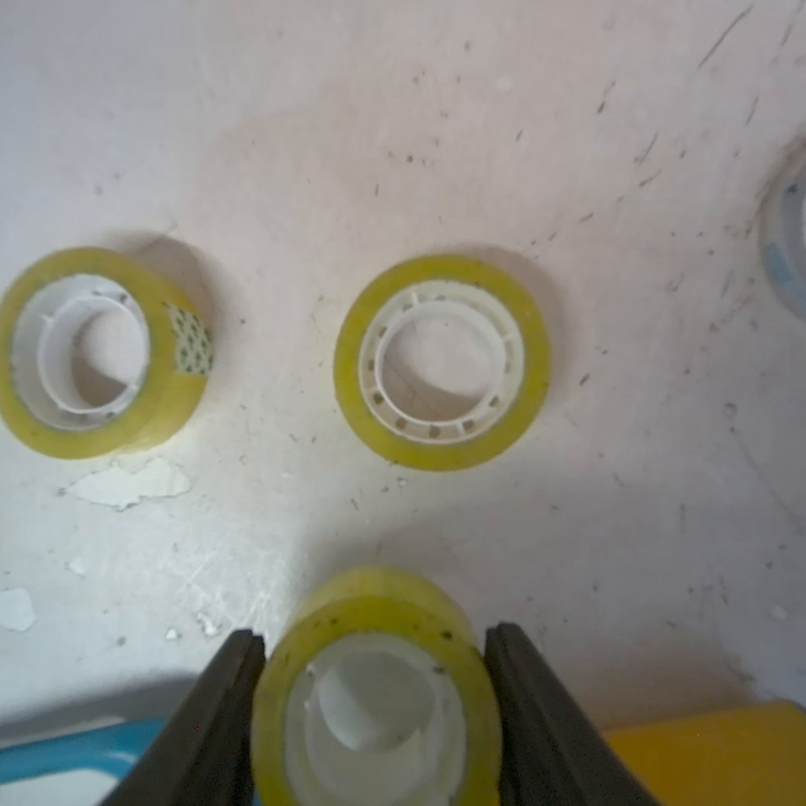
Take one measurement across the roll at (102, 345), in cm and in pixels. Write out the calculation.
Actual size ≈ 4.7 cm
Opposite edges: (48, 455), (142, 267)
Size in pixels = sqrt((142 - 48)^2 + (455 - 267)^2) = 210 px
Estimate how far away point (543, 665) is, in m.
0.08
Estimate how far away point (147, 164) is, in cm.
12.8
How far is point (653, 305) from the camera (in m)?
0.11
